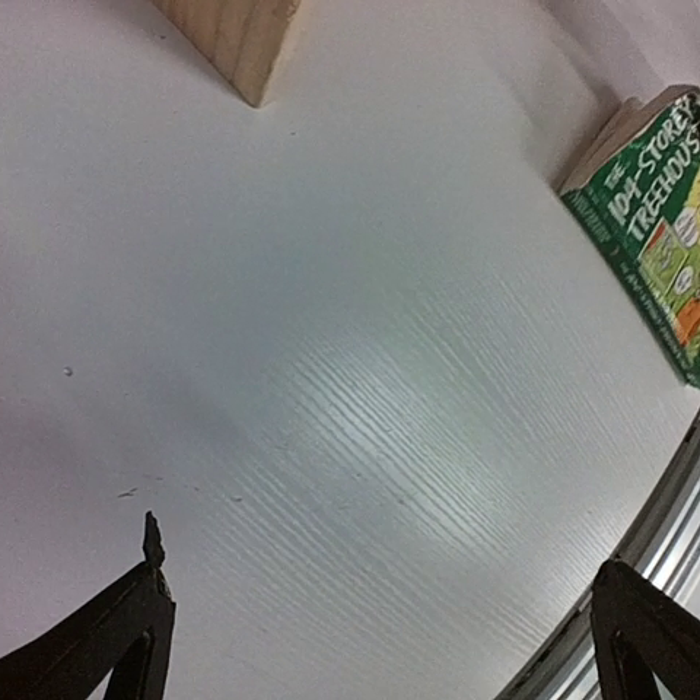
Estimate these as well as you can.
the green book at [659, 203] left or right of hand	right
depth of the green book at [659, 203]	11.6 in
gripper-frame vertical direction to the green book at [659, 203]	up
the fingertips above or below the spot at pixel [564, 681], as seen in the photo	above
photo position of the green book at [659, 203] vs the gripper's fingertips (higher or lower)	higher
